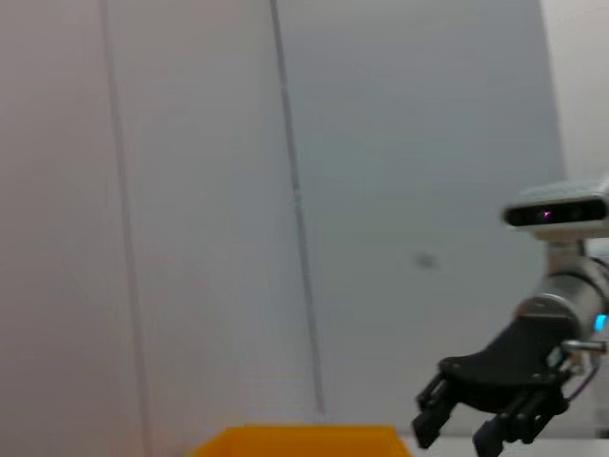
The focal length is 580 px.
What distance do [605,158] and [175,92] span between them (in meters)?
1.87

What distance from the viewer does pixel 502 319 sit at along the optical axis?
83.9cm

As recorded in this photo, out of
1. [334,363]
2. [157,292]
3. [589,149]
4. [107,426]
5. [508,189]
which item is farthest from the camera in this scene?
[589,149]

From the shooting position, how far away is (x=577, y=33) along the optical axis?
6.540 ft

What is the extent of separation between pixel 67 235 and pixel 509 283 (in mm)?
602

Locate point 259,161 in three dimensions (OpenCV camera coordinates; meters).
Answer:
(-0.058, -0.104, 0.869)

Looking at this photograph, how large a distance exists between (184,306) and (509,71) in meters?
0.56

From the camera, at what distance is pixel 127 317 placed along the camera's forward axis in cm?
57.7

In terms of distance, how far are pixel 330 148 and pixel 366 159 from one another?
65 millimetres

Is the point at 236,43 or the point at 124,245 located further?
the point at 236,43

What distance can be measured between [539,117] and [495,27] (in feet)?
0.48

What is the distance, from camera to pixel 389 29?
0.90 metres

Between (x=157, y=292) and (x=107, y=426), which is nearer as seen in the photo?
(x=107, y=426)

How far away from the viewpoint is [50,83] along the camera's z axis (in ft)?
1.72

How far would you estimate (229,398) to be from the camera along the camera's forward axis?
0.72 metres

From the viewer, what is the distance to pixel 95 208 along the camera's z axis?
554 millimetres

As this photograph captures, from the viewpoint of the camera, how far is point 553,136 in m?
0.81

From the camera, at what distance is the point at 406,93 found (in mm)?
891

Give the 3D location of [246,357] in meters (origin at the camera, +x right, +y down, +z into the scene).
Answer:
(-0.067, 0.168, 0.768)

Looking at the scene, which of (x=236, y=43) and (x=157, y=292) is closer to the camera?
(x=157, y=292)

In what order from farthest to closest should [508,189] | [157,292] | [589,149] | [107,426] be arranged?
[589,149] > [508,189] > [157,292] > [107,426]

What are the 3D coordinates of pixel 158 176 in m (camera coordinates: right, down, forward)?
(-0.155, -0.060, 0.647)

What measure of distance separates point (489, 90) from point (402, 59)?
14.1 cm
